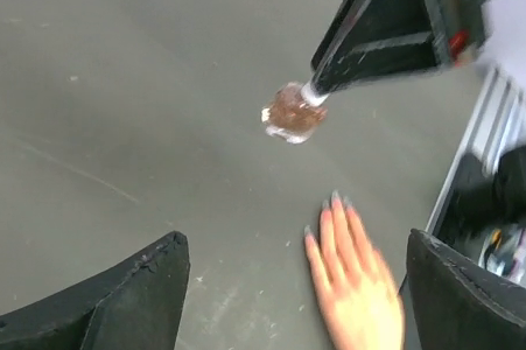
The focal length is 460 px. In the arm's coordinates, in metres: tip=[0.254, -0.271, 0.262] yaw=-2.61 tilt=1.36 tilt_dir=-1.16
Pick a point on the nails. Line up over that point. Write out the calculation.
Nails: pixel (325, 203)
Spot straight below the gripper: (145, 334)
Gap right in the image ≈ 0.165 m
Gap up in the image ≈ 0.143 m
Image right, in the arm's axes = (cos(yaw), sin(yaw)) = (cos(-2.61), sin(-2.61)) = (-0.862, -0.507)
Image up, in the arm's axes = (-sin(yaw), cos(yaw)) = (0.507, -0.862)
Move = gap right × image right + gap up × image up = 0.165 × (-0.862, -0.507) + 0.143 × (0.507, -0.862) = (-0.070, -0.207) m
New position = tip + move = (0.254, -0.271) + (-0.070, -0.207) = (0.184, -0.478) m
Length of the move = √((-0.070)² + (-0.207)²) = 0.219 m
Lined up before moving (within 0.02 m)? 0.219 ≥ 0.02, so no
